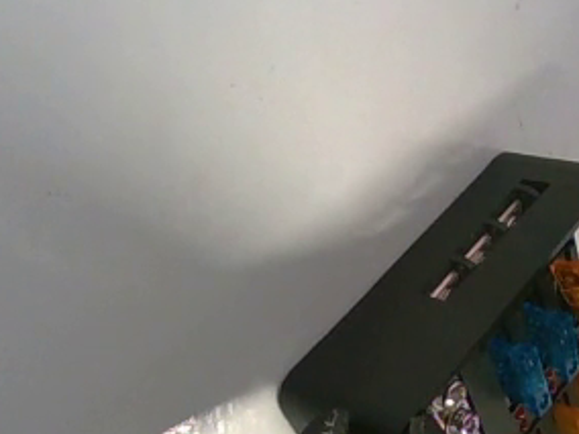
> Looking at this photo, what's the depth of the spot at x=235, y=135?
0.140 meters.
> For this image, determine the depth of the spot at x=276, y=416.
0.158 meters.
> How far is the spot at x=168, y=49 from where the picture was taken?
0.130 meters.
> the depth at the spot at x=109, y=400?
0.133 meters.
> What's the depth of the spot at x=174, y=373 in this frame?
0.140 meters.
